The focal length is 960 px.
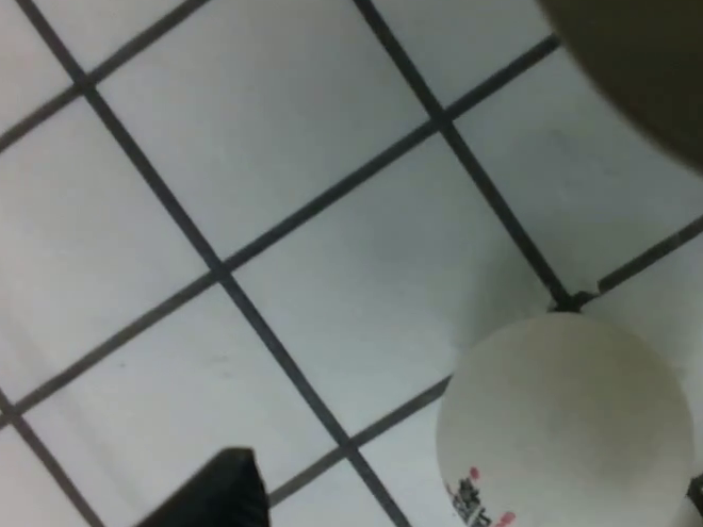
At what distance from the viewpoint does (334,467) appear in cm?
17.4

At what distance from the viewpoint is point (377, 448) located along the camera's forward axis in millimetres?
172

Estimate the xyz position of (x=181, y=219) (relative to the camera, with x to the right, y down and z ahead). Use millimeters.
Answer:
(-29, -8, 172)

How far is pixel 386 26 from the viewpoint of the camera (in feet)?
0.524

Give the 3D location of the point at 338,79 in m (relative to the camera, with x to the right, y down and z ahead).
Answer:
(-0.002, -0.031, 0.164)

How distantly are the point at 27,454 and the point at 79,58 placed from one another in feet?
0.238

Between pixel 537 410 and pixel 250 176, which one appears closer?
pixel 537 410

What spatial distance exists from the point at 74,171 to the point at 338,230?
47mm

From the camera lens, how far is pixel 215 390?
0.176m

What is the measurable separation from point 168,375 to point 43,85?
5.4cm

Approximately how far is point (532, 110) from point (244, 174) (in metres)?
0.050

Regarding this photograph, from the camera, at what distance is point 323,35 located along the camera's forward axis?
0.535 ft

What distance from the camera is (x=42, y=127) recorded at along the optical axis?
0.572 feet

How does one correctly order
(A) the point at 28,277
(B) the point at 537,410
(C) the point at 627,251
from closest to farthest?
(B) the point at 537,410 → (C) the point at 627,251 → (A) the point at 28,277

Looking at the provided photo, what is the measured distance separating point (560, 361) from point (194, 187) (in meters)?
0.073

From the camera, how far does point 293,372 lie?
0.567ft

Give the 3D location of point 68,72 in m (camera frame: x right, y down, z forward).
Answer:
(-0.048, -0.032, 0.171)

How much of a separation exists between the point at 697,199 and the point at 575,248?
2.2 cm

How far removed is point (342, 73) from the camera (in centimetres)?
16.3

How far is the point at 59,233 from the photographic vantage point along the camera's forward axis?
0.177 metres

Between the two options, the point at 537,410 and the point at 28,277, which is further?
the point at 28,277

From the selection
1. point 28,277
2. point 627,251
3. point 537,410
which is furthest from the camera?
point 28,277

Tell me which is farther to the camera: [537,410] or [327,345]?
[327,345]
